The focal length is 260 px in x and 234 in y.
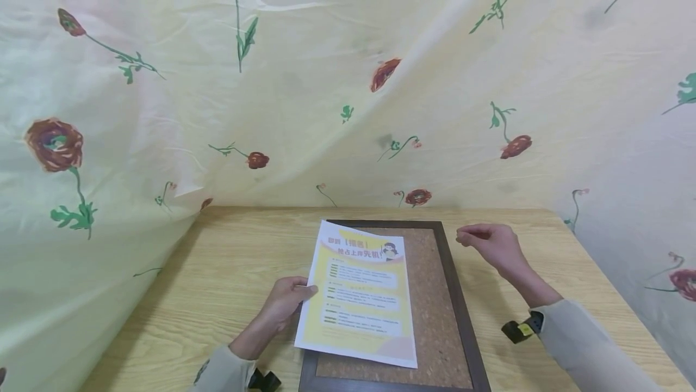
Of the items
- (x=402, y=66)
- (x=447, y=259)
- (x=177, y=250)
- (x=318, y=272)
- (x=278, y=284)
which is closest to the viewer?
(x=402, y=66)

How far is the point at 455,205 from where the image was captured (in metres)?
0.71

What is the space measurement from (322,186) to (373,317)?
1.221 ft

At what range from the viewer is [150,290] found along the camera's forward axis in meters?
0.58

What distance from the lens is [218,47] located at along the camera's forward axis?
1.318 feet

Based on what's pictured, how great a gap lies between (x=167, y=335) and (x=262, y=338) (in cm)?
25.5

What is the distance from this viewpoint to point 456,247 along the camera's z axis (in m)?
0.60

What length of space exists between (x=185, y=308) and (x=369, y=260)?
41.2 cm

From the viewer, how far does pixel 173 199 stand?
57.8cm

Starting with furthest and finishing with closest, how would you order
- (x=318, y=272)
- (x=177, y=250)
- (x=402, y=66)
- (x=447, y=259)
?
(x=177, y=250) → (x=447, y=259) → (x=318, y=272) → (x=402, y=66)

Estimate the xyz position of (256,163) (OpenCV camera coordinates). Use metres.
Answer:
(-0.211, -0.090, 0.652)

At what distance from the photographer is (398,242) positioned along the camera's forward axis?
628 mm

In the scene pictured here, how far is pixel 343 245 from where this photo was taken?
59.6cm

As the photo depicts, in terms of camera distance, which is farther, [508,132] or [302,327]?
[508,132]

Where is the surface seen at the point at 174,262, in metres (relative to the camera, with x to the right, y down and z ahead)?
(-0.417, 0.187, 0.650)

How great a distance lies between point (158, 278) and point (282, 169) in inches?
16.21

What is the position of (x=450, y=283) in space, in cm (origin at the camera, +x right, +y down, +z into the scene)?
(23.0, 20.0, 53.4)

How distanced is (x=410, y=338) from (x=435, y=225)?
30.1cm

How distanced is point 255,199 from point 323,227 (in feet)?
0.86

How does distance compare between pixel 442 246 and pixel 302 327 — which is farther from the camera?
pixel 442 246

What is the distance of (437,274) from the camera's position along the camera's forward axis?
0.56 metres

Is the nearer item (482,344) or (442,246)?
(482,344)

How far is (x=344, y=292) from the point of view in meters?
0.51
